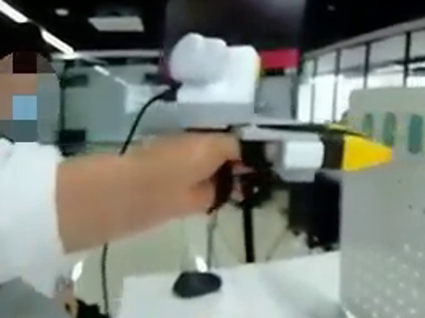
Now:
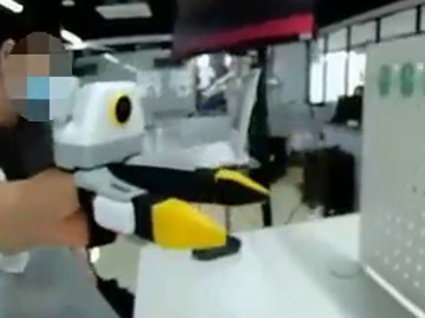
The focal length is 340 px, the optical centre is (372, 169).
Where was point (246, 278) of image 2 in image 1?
[227, 314]
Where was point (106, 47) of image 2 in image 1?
[97, 59]
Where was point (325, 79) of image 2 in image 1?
[312, 102]
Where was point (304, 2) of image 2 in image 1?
[291, 32]
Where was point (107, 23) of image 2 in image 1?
[100, 35]
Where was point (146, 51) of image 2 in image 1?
[136, 66]
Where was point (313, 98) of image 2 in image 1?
[301, 120]
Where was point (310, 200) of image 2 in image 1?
[295, 226]
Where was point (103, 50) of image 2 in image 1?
[94, 62]
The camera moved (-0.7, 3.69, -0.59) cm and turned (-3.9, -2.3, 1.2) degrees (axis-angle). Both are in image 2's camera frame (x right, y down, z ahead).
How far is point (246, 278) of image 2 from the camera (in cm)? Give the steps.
In image 1: (227, 314)
Lens distortion: too large to triangulate
Depth ≈ 51.1 cm
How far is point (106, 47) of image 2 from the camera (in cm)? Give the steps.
In image 1: (97, 59)
Lens distortion: too large to triangulate
Depth ≈ 411.4 cm
